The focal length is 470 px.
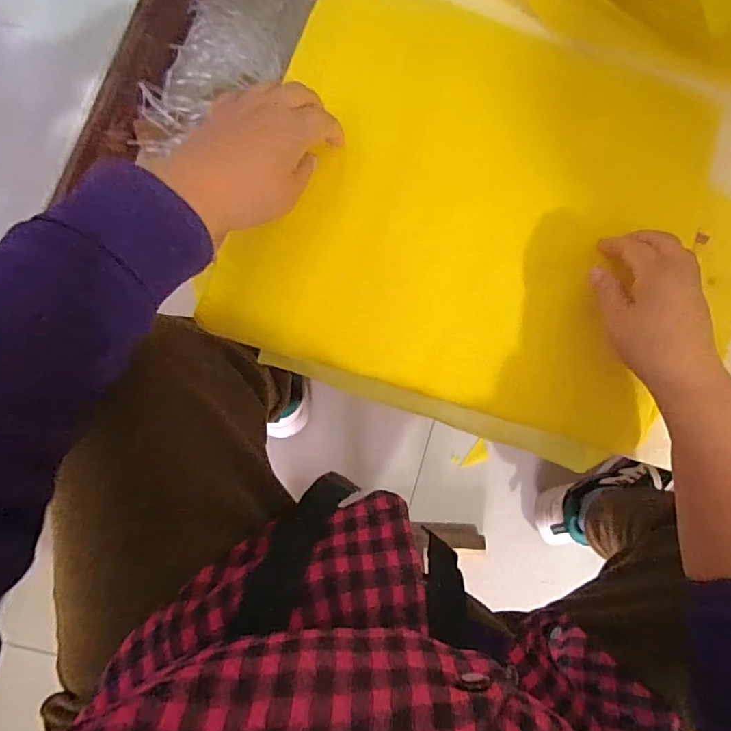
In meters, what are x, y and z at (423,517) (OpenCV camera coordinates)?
(0.101, 0.247, 0.774)

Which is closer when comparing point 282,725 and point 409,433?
point 282,725

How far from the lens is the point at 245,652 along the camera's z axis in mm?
226

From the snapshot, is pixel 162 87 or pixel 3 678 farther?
pixel 162 87

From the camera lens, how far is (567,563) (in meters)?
0.75

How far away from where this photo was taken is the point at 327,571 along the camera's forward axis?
30.0 centimetres

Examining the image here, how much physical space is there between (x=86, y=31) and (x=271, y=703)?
808 mm

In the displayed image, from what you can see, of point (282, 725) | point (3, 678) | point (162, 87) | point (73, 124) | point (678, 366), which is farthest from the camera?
point (162, 87)

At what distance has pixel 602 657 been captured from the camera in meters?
0.34

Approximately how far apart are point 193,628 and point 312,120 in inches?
13.06

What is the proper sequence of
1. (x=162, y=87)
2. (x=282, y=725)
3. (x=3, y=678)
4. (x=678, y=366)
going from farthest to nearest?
(x=162, y=87) → (x=3, y=678) → (x=678, y=366) → (x=282, y=725)

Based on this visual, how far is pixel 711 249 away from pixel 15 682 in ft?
1.96

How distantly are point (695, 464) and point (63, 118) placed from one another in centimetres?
82.1

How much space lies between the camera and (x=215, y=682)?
0.21m

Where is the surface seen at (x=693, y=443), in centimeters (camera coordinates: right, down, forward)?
(20.0, 4.7, 26.4)

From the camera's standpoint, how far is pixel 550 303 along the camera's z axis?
0.36 metres

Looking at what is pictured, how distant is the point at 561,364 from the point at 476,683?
0.24 meters

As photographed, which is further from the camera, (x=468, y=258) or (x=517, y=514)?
(x=517, y=514)

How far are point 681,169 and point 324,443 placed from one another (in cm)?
61.7

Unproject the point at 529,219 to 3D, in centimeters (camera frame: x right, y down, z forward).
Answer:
(13.6, -12.0, 36.4)

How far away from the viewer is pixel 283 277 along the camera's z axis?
1.206ft

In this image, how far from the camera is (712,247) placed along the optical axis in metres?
0.36

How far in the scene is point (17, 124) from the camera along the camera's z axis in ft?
2.04
